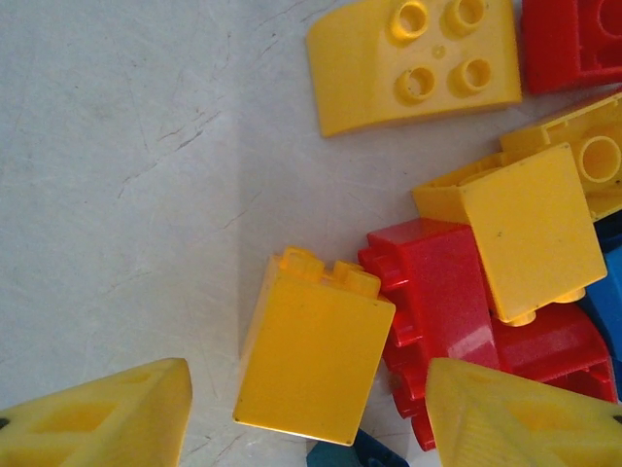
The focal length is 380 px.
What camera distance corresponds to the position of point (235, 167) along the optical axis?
0.117 meters

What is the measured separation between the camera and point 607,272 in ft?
0.337

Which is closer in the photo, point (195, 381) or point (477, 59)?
point (477, 59)

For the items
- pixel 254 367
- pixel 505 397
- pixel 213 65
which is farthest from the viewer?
pixel 213 65

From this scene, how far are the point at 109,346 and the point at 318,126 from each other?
94mm

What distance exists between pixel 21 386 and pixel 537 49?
186mm

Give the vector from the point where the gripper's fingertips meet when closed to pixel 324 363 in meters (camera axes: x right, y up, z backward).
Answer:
(0.004, 0.004, -0.001)

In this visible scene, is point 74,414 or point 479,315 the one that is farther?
point 479,315

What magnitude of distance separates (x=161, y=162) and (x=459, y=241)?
8.7 cm

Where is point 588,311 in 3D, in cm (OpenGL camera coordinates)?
(8.7, -2.4, -11.7)

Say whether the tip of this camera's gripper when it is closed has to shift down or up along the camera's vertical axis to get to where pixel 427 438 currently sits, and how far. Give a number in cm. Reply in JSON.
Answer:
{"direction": "down", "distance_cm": 2.3}

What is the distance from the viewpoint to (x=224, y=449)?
0.125 m

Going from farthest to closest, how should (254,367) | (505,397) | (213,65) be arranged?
(213,65)
(254,367)
(505,397)

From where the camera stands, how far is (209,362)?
0.122 meters

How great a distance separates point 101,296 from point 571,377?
0.146m

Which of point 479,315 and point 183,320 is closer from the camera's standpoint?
point 479,315

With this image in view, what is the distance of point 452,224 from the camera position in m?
0.101

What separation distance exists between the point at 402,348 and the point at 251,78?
0.091 m

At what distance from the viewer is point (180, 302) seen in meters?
0.119

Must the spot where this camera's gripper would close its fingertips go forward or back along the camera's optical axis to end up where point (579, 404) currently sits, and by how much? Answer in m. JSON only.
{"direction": "back", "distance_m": 0.026}

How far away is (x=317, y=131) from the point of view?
0.119 meters

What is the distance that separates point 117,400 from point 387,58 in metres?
0.099

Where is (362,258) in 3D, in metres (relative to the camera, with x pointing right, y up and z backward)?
(0.017, -0.007, -0.114)

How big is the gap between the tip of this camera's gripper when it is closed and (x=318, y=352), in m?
0.007

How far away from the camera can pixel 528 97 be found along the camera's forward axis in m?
0.124

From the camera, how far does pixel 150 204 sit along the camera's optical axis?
0.115 metres

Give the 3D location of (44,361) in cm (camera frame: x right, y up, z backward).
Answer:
(-8.0, -3.9, -11.6)
